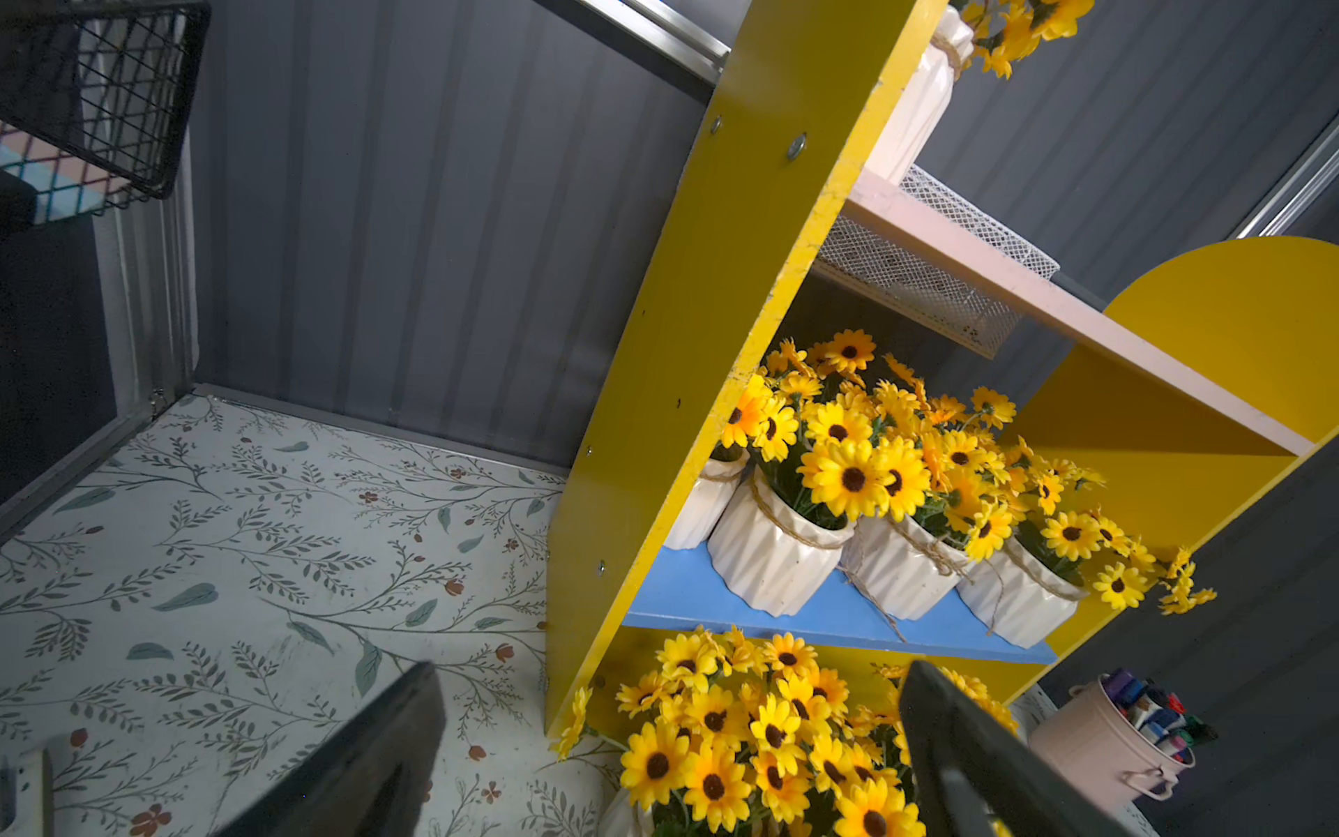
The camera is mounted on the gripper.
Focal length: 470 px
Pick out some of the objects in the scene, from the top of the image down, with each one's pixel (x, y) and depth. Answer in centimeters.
1. white flower pot: [926, 97]; 24.3 cm
2. yellow artificial flower: [994, 408]; 42.0 cm
3. yellow artificial flower: [743, 422]; 27.0 cm
4. yellow artificial flower: [824, 423]; 28.8 cm
5. yellow artificial flower: [851, 478]; 24.1 cm
6. white flower pot: [712, 491]; 34.5 cm
7. yellow artificial flower: [1072, 536]; 41.2 cm
8. white flower pot: [773, 558]; 33.3 cm
9. white flower pot: [901, 566]; 40.2 cm
10. yellow artificial flower: [1122, 587]; 41.4 cm
11. white flower pot: [1012, 593]; 45.8 cm
12. yellow artificial flower: [690, 660]; 28.8 cm
13. yellow artificial flower: [777, 726]; 26.7 cm
14. pink metal bucket: [1088, 742]; 52.8 cm
15. yellow artificial flower: [655, 758]; 25.8 cm
16. yellow artificial flower: [717, 792]; 24.8 cm
17. yellow artificial flower: [783, 794]; 25.0 cm

